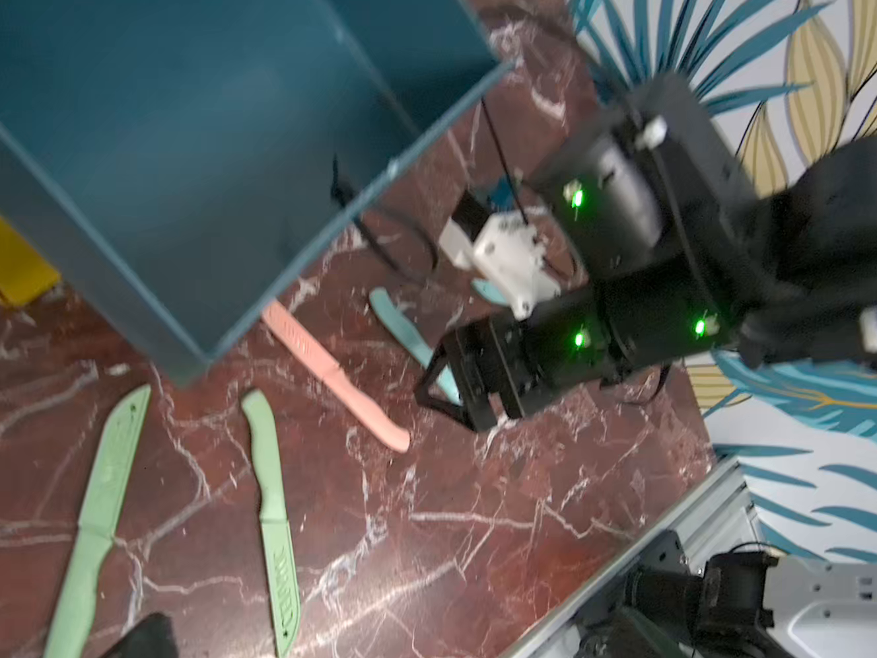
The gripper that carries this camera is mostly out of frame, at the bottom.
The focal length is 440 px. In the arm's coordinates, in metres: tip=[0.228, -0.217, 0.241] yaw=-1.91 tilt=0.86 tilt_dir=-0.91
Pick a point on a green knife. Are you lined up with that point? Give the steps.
Green knife: pixel (265, 452)
Where the gripper would land if lowered vertically: (199, 536)
Offset right in the picture ≈ 0.038 m
Offset up in the picture ≈ 0.051 m
Picture right, in the arm's axes = (cos(yaw), sin(yaw)) = (cos(-1.91), sin(-1.91)) = (-0.333, -0.943)
Picture up, in the arm's axes = (-sin(yaw), cos(yaw)) = (0.943, -0.333)
Move = offset right × picture right + offset up × picture up = 0.038 × (-0.333, -0.943) + 0.051 × (0.943, -0.333) = (0.035, -0.053) m
Goal = tip + move = (0.228, -0.217) + (0.035, -0.053) = (0.263, -0.270) m
Length of the move = √(0.035² + (-0.053)²) = 0.064 m
Lined up (within 0.02 m)? 0.064 ≥ 0.02, so no
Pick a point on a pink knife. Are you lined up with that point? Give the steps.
Pink knife: pixel (300, 342)
Where the gripper would land if lowered vertically: (199, 536)
Offset right in the picture ≈ 0.062 m
Offset up in the picture ≈ 0.131 m
Picture right, in the arm's axes = (cos(yaw), sin(yaw)) = (cos(-1.91), sin(-1.91)) = (-0.333, -0.943)
Picture up, in the arm's axes = (-sin(yaw), cos(yaw)) = (0.943, -0.333)
Move = offset right × picture right + offset up × picture up = 0.062 × (-0.333, -0.943) + 0.131 × (0.943, -0.333) = (0.103, -0.102) m
Goal = tip + move = (0.228, -0.217) + (0.103, -0.102) = (0.331, -0.319) m
Length of the move = √(0.103² + (-0.102)²) = 0.145 m
Lined up (within 0.02 m)? 0.145 ≥ 0.02, so no
